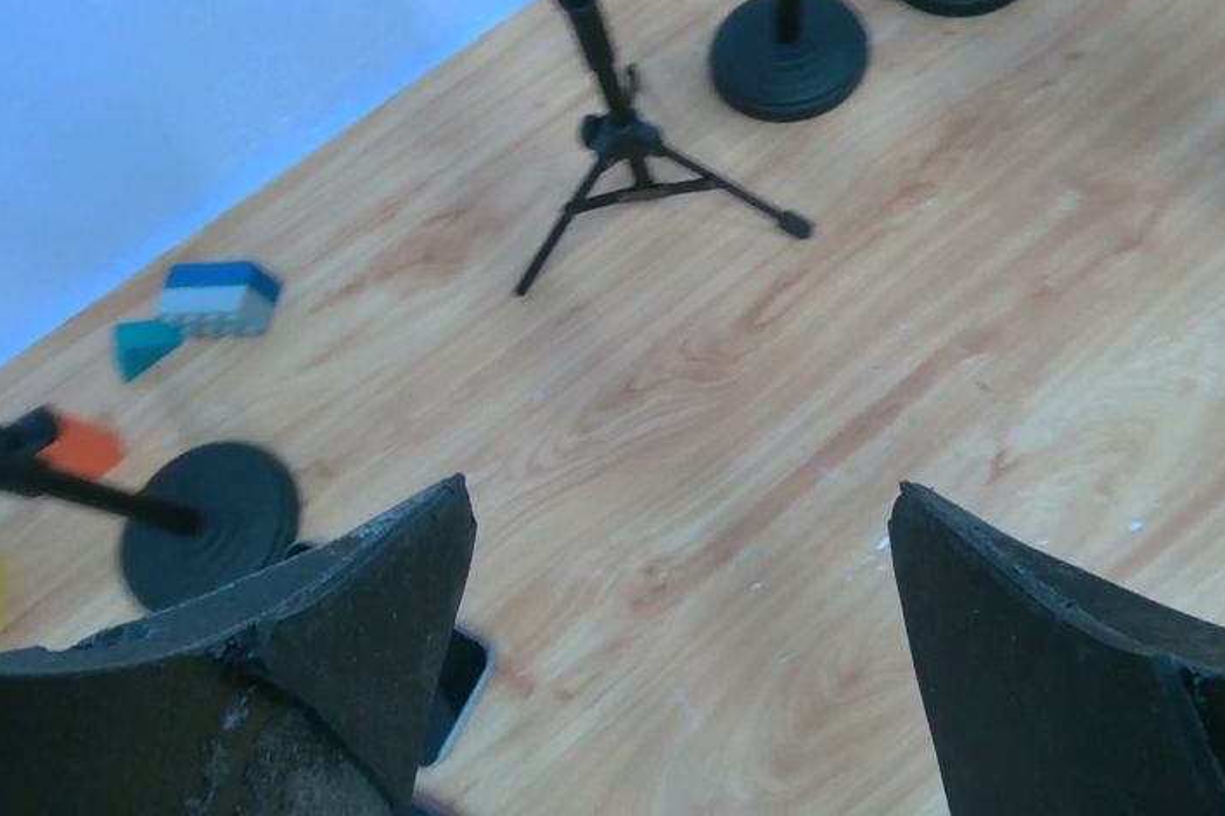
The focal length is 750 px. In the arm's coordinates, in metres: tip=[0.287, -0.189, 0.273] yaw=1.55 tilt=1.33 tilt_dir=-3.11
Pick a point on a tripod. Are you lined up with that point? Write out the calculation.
Tripod: at (622, 137)
Where the gripper would land if lowered vertically: (779, 651)
Gap right in the picture: about -0.073 m
Gap up in the picture: about 0.275 m
Picture right, in the arm's axes = (cos(yaw), sin(yaw)) = (cos(1.55), sin(1.55)) = (0.021, 1.000)
Picture up, in the arm's axes = (-sin(yaw), cos(yaw)) = (-1.000, 0.021)
Move = gap right * picture right + gap up * picture up = -0.073 * (0.021, 1.000) + 0.275 * (-1.000, 0.021) = (-0.277, -0.067) m
Target = tip + move = (0.287, -0.189) + (-0.277, -0.067) = (0.010, -0.256) m
Length of the move = sqrt((-0.277)^2 + (-0.067)^2) = 0.285 m
Lined up (within 0.02 m)? 0.285 >= 0.02, so no
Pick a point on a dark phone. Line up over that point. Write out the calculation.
Dark phone: at (468, 652)
Where the gripper would land if lowered vertically: (779, 651)
Gap right in the picture: about -0.165 m
Gap up in the picture: about 0.000 m
Picture right, in the arm's axes = (cos(yaw), sin(yaw)) = (cos(1.55), sin(1.55)) = (0.021, 1.000)
Picture up, in the arm's axes = (-sin(yaw), cos(yaw)) = (-1.000, 0.021)
Move = gap right * picture right + gap up * picture up = -0.165 * (0.021, 1.000) + 0.000 * (-1.000, 0.021) = (-0.003, -0.165) m
Target = tip + move = (0.287, -0.189) + (-0.003, -0.165) = (0.284, -0.354) m
Length of the move = sqrt((-0.003)^2 + (-0.165)^2) = 0.165 m
Lined up before moving (within 0.02 m)? 0.165 >= 0.02, so no
